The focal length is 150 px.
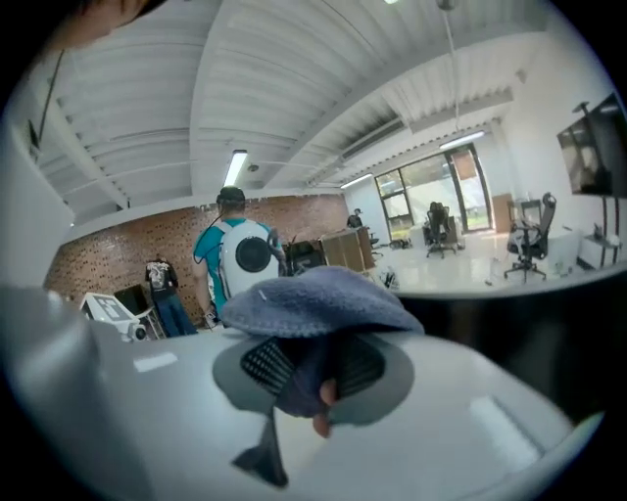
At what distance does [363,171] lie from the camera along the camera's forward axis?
4694mm

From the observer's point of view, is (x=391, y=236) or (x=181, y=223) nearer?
(x=181, y=223)

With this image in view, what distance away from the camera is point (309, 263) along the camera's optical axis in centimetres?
166.9

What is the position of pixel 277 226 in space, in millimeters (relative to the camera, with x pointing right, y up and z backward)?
(-1002, 503, -3815)

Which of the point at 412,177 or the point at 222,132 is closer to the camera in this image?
the point at 222,132

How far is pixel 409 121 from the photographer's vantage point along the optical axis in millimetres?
2114

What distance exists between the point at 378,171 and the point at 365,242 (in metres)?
3.035

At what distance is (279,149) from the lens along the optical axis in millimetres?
2420

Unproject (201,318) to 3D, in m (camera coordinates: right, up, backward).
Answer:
(-2.540, -1.626, -2.604)

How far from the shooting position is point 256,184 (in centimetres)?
349.8

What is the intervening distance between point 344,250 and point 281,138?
2292 millimetres

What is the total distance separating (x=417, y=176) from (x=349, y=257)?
3.646 meters

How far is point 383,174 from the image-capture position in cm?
462.3

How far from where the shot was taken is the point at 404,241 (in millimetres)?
4051

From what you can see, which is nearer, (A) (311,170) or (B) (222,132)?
(B) (222,132)

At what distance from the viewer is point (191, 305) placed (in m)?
2.530

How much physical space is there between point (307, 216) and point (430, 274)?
3.442 metres
